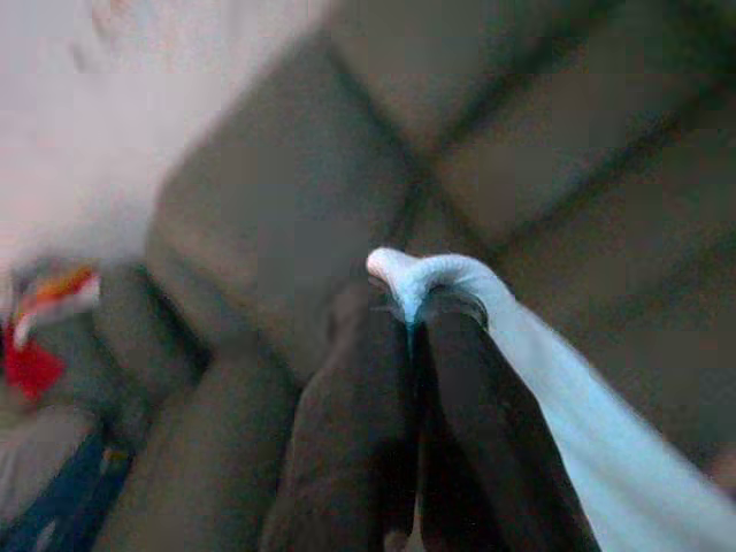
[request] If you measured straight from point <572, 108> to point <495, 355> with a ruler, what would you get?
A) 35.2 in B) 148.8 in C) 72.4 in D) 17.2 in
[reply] A)
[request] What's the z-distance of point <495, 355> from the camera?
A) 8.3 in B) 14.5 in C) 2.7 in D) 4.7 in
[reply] C)
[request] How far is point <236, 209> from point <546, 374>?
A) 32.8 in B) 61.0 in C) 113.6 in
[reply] A)
